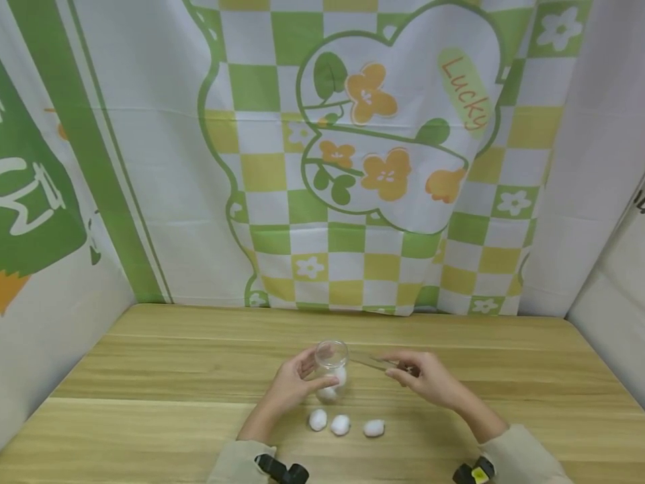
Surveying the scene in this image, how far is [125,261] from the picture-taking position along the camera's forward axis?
0.721 metres

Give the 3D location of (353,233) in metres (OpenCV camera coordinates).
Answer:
(0.060, -0.018, 0.631)

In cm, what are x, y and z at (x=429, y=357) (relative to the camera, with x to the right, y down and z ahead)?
(14.7, 17.6, 44.3)

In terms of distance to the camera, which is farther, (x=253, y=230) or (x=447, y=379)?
(x=253, y=230)

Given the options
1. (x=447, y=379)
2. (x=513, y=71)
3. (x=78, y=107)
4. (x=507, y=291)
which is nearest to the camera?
(x=447, y=379)

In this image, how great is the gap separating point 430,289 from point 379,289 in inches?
5.84

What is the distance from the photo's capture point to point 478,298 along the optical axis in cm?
70.1

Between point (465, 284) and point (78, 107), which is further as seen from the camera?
point (465, 284)

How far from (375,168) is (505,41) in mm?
253

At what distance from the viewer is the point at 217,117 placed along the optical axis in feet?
1.673

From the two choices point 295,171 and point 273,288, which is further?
point 273,288

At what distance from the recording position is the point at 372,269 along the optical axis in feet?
2.181

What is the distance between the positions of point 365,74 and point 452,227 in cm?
35.5

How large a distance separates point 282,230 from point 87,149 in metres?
0.353

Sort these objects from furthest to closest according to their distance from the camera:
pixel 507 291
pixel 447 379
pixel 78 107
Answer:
pixel 507 291
pixel 78 107
pixel 447 379

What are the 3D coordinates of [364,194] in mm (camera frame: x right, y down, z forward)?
(75, -92, 577)

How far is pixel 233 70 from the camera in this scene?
50.4 centimetres

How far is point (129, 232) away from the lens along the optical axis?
67.6cm

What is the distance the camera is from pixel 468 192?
59.7 centimetres

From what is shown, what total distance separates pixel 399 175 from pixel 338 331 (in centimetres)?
37.7

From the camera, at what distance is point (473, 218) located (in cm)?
61.1

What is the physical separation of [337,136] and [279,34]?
172 millimetres

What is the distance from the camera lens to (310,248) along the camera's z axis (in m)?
0.644
